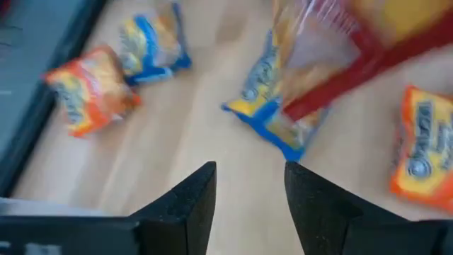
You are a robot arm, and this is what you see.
Q: An arrow drawn on the photo from the blue-and-yellow plastic ramen packet at pixel (154, 56) to the blue-and-yellow Maruchan packet at pixel (255, 107) points which way horizontally, left or right?
A: right
Q: To centre the blue-and-yellow plastic ramen packet at pixel (154, 56) in the photo, should the blue-and-yellow plastic ramen packet at pixel (154, 56) be slid right or left, as seen from the camera?
A: right
Q: If this photo were flipped upside down, would the blue-and-yellow Maruchan packet at pixel (255, 107) appear above the blue-and-yellow plastic ramen packet at pixel (154, 56)?
A: yes
